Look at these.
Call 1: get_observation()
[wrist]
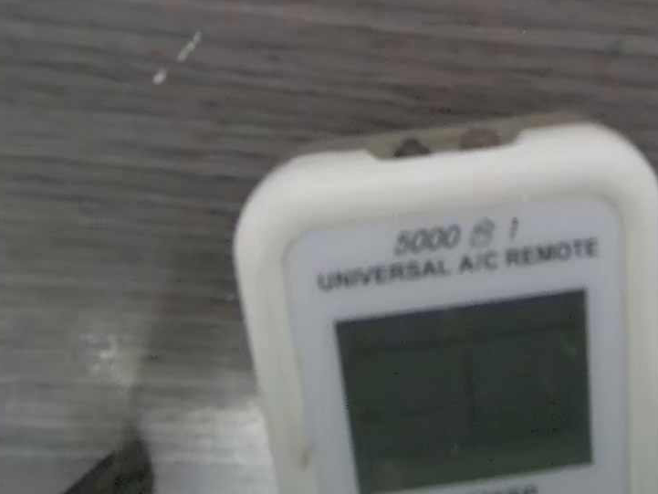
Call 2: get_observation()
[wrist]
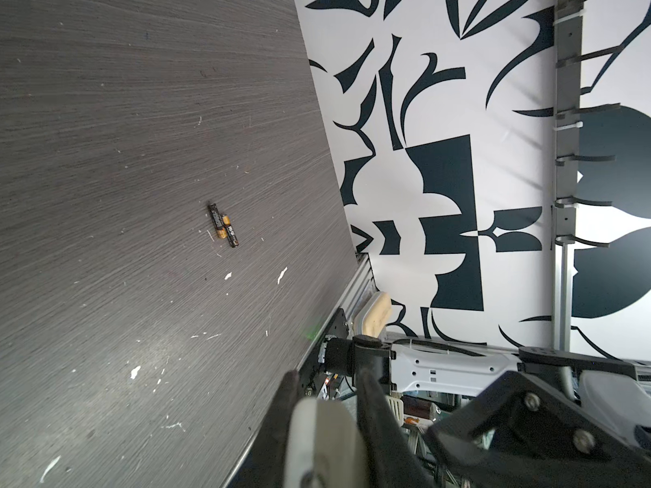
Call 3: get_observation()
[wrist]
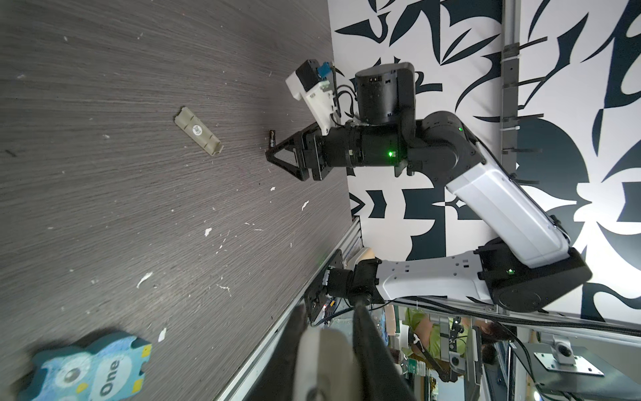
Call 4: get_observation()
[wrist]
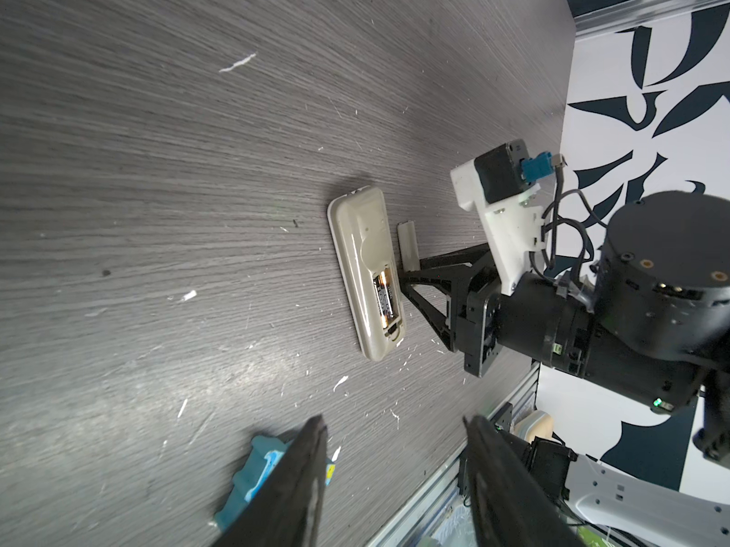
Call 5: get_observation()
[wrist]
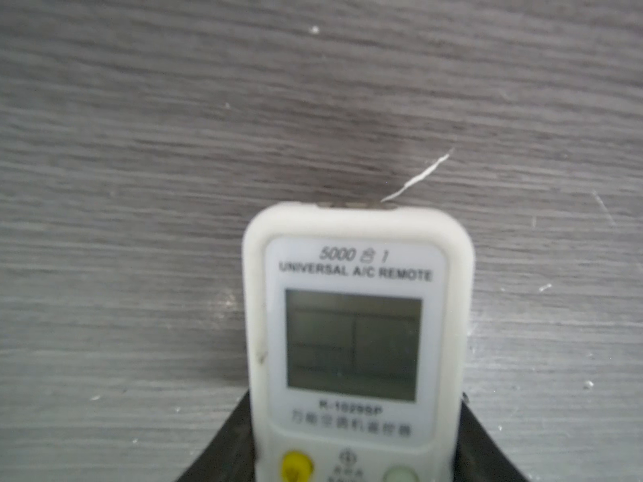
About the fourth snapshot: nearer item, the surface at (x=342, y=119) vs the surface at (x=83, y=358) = surface at (x=83, y=358)
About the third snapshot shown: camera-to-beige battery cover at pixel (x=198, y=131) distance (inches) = 11
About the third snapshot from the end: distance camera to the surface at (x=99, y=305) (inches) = 7
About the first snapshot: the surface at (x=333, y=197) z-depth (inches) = 3
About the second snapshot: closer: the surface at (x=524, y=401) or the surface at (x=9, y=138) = surface at (x=524, y=401)
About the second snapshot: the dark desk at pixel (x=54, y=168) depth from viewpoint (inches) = 9
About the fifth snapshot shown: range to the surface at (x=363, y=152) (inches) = 3
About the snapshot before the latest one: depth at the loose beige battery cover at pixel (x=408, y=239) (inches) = 11
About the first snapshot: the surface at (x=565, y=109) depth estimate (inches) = 3
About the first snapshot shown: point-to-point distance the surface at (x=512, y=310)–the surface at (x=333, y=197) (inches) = 1
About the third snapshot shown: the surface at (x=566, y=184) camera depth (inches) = 23
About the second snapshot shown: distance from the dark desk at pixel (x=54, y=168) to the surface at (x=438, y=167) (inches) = 25
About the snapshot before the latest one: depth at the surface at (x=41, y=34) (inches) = 5
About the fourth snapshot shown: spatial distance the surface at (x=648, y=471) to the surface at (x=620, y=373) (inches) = 28
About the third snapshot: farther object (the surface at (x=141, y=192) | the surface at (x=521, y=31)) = surface at (x=521, y=31)
